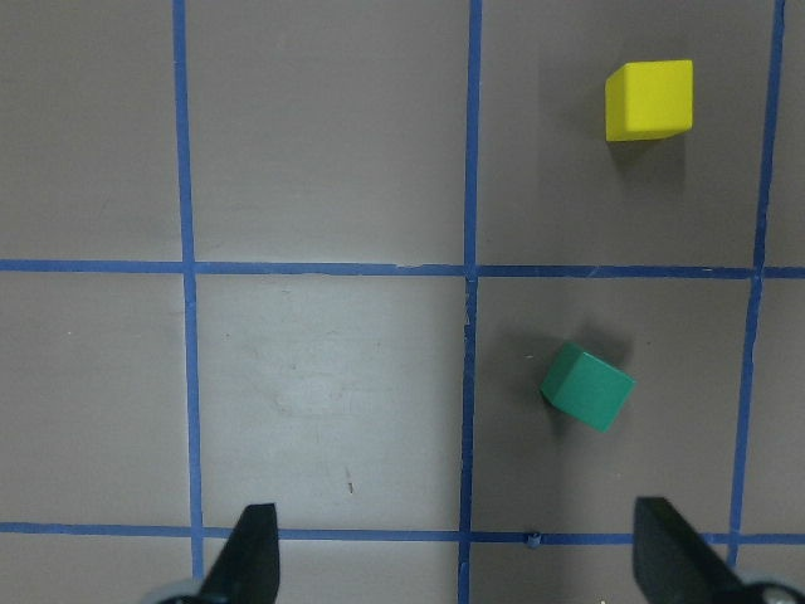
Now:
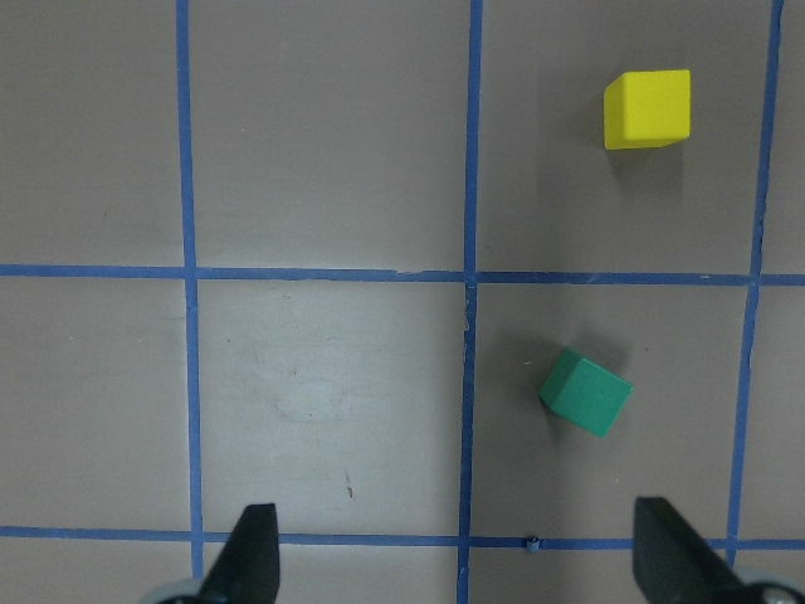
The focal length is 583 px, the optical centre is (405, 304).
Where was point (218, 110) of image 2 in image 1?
[215, 102]
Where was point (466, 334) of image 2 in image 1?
[466, 328]
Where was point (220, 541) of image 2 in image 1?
[220, 537]
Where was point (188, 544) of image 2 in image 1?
[187, 540]
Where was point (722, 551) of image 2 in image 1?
[723, 548]
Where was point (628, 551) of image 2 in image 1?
[629, 548]
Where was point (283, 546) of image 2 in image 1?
[284, 543]
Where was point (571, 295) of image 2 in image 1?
[572, 288]
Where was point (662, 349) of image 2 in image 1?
[664, 342]
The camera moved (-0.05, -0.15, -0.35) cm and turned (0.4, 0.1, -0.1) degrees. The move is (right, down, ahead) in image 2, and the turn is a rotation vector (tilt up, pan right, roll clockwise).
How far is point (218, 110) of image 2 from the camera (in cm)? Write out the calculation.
In image 1: (215, 102)
Lens distortion: small
Corrected for the turn = (215, 102) rotated by (-0.4, -0.1, 0.1) degrees = (215, 106)
Parallax in y = 106 - 110 = -4 px, too small to triangulate
Depth by eye: about 47.9 cm
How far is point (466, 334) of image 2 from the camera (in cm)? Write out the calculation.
In image 1: (466, 328)
Lens distortion: small
Corrected for the turn = (466, 328) rotated by (-0.4, -0.1, 0.1) degrees = (465, 332)
Parallax in y = 332 - 334 = -2 px, too small to triangulate
Depth by eye: about 50.0 cm
